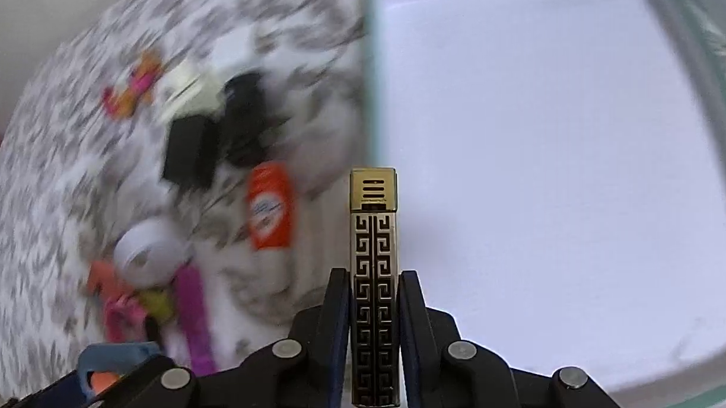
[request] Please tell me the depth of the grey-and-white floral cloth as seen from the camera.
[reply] 32.0 cm.
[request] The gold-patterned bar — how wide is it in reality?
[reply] 1.3 cm.
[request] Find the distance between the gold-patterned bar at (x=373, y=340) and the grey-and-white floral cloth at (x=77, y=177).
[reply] 40.3 cm.
